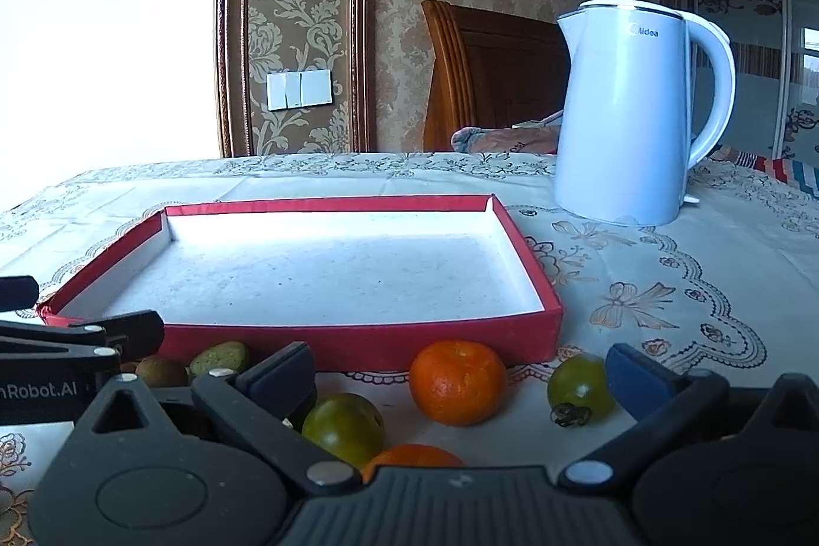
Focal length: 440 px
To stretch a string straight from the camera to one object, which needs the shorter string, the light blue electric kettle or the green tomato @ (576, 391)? the green tomato
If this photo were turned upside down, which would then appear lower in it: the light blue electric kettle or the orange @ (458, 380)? the light blue electric kettle
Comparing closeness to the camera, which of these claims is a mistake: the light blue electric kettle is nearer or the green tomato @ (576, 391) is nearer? the light blue electric kettle is nearer
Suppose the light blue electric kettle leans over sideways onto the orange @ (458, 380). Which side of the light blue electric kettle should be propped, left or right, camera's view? left
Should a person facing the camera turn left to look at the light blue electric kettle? yes
